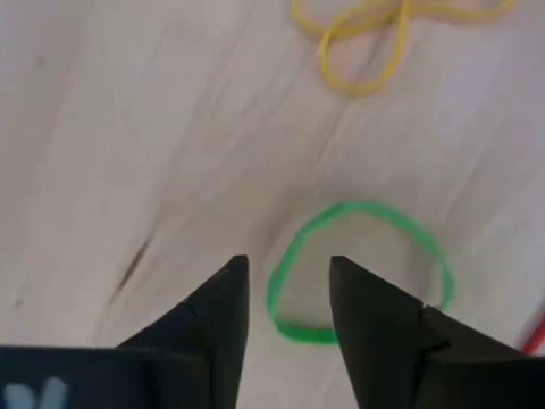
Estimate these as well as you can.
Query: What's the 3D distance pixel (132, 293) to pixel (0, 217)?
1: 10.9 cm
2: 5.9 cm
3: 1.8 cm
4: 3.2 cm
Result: 2
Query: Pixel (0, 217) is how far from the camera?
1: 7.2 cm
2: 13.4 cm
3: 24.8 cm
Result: 2
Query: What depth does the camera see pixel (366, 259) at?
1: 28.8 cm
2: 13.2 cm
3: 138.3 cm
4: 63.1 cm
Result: 2
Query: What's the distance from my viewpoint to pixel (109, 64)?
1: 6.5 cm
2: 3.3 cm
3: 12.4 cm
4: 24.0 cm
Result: 3
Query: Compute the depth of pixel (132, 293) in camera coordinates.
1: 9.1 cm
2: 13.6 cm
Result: 2
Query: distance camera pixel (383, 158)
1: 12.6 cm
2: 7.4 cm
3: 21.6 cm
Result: 1
